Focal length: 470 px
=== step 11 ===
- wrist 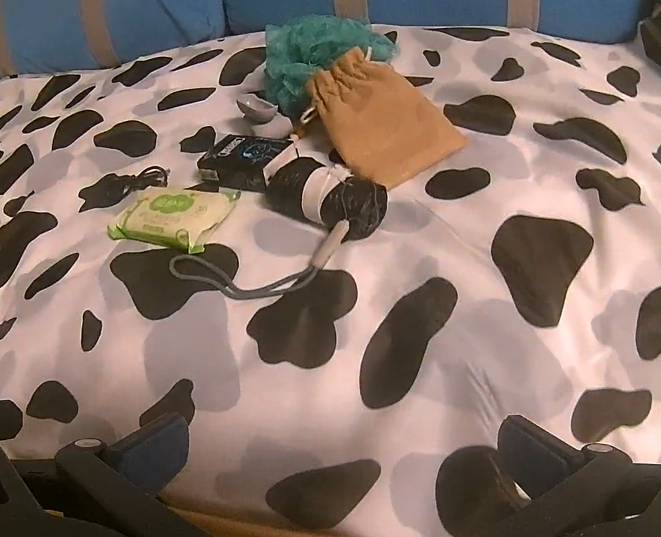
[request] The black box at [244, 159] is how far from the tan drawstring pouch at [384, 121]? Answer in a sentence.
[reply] The distance from the tan drawstring pouch at [384, 121] to the black box at [244, 159] is 11.7 centimetres.
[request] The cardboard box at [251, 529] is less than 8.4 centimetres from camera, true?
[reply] No
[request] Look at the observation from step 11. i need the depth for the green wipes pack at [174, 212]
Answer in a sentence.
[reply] The scene depth at the green wipes pack at [174, 212] is 35.5 centimetres.
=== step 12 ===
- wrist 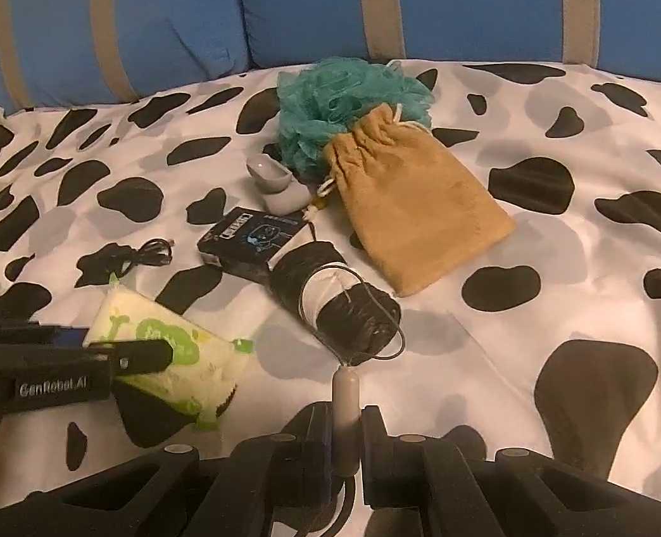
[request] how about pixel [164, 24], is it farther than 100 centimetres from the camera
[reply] No
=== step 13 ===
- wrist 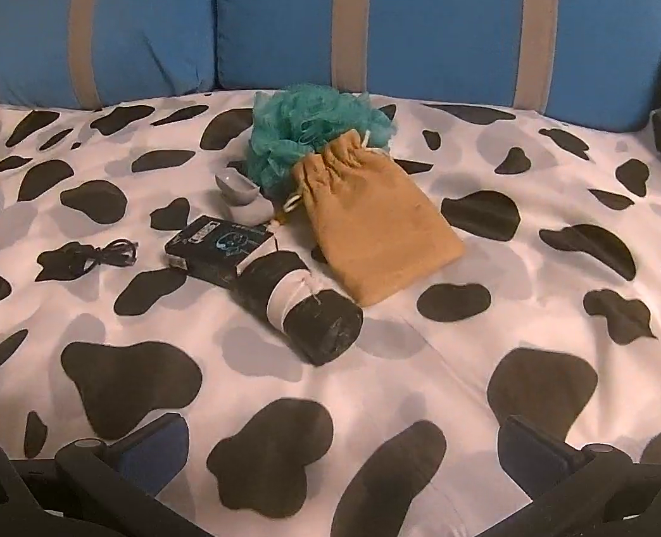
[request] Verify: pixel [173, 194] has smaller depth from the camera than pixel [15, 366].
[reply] No
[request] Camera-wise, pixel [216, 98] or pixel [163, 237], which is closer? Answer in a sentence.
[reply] Looking at pixel [216, 98] and pixel [163, 237], the camera sits closer to pixel [163, 237].
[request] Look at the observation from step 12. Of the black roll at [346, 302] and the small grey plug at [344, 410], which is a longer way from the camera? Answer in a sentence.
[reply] Of the black roll at [346, 302] and the small grey plug at [344, 410], the one farther from the camera is the black roll.
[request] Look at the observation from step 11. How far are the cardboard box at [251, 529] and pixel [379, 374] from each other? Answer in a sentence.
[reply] The distance from the cardboard box at [251, 529] to pixel [379, 374] is 11.1 centimetres.
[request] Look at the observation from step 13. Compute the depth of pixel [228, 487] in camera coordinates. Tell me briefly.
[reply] Along the camera's viewing axis, pixel [228, 487] is 23.0 centimetres out.
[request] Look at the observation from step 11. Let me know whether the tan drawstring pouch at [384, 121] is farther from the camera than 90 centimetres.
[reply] No
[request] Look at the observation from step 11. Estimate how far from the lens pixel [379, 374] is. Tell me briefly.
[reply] From the lens, pixel [379, 374] is about 26.1 centimetres away.
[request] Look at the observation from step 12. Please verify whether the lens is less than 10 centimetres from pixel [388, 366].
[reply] No
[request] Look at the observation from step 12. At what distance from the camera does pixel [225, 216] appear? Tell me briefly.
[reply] The depth of pixel [225, 216] is 36.5 centimetres.
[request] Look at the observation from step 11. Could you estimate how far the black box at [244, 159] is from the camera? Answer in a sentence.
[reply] As far as I can tell, the black box at [244, 159] is 37.7 centimetres from the camera.
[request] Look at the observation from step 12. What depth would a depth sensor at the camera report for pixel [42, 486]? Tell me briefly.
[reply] The camera's distance to pixel [42, 486] comes out to 25.2 centimetres.
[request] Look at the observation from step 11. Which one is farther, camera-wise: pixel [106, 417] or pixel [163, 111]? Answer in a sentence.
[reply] Depth comparison of pixel [106, 417] and pixel [163, 111]: the farther is pixel [163, 111].
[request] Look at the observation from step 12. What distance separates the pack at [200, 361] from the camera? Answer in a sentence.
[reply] The distance between the lens and the pack at [200, 361] is 25.3 centimetres.
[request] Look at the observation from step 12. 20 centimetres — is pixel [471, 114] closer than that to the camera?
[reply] No
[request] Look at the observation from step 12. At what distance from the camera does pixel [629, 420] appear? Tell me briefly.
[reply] The camera's distance to pixel [629, 420] comes out to 20.4 centimetres.
